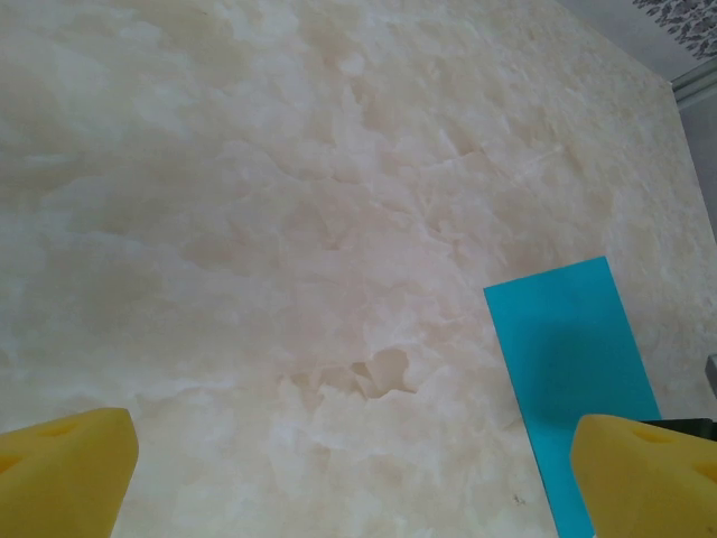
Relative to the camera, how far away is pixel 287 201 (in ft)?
0.80

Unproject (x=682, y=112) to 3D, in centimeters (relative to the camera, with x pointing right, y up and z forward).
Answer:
(53.8, 26.0, 70.7)

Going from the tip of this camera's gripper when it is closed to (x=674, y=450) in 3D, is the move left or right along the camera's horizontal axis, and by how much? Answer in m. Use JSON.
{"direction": "right", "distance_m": 0.053}

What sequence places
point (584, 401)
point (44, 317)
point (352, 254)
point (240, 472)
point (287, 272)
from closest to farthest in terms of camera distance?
point (44, 317) < point (240, 472) < point (287, 272) < point (352, 254) < point (584, 401)

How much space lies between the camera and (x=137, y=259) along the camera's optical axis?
19.4 centimetres

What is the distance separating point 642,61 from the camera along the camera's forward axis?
0.64m

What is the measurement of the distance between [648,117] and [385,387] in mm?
577

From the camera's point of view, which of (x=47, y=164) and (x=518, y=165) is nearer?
(x=47, y=164)

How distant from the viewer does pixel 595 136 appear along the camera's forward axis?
479mm

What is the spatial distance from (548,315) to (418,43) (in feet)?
0.78

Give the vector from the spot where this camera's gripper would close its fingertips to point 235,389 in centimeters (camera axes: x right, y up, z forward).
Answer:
(-5.4, -1.9, 10.9)

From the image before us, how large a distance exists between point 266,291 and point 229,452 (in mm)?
76

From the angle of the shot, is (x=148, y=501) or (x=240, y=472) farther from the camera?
(x=240, y=472)

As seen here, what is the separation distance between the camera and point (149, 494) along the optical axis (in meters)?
0.17

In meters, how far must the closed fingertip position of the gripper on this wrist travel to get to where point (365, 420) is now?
0.15

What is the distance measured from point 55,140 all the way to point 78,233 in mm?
43

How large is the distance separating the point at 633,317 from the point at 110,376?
44.6 centimetres

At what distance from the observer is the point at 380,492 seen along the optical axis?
0.23 m

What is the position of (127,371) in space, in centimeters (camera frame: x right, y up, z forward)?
(-9.2, -4.1, 18.0)

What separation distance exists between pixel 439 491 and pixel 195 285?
176 mm

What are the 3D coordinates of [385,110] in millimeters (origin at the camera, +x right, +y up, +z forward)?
(24, 113, 305)

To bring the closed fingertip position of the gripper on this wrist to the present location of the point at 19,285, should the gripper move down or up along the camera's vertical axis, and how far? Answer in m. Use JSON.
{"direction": "up", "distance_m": 0.029}

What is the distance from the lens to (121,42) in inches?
8.44

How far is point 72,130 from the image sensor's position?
19.2cm

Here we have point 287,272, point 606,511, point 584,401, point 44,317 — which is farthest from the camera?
point 584,401

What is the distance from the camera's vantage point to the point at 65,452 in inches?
2.87

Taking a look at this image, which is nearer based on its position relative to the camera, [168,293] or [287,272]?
[168,293]
